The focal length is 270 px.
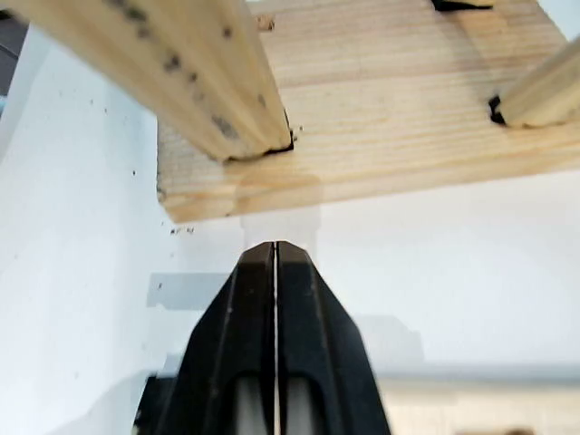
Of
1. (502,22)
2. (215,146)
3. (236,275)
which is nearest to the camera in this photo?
(236,275)

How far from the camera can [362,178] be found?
4.94 inches

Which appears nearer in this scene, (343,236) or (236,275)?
(236,275)

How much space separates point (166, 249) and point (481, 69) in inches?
7.29

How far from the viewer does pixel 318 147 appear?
128 mm

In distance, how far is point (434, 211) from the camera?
0.14 meters

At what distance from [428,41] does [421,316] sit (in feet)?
0.47

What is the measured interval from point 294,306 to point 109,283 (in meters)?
0.11

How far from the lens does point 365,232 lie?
5.51 inches

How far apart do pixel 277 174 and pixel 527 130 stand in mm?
118

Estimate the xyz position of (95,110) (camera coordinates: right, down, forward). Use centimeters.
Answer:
(-12.1, -7.9, 17.6)

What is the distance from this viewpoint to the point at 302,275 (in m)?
0.07

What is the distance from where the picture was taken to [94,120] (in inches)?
6.82

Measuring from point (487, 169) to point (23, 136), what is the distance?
26.9 centimetres

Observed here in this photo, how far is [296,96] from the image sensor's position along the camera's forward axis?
0.14m

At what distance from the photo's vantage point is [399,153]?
12.5 centimetres

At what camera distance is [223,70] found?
0.251 feet

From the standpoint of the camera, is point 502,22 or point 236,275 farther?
point 502,22

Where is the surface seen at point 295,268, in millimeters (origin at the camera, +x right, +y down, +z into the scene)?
(3, 10, 77)

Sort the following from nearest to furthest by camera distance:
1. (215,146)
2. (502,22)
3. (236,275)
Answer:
(236,275)
(215,146)
(502,22)

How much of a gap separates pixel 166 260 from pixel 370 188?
0.11 metres

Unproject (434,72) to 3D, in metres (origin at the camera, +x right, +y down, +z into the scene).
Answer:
(0.075, -0.082, 0.139)
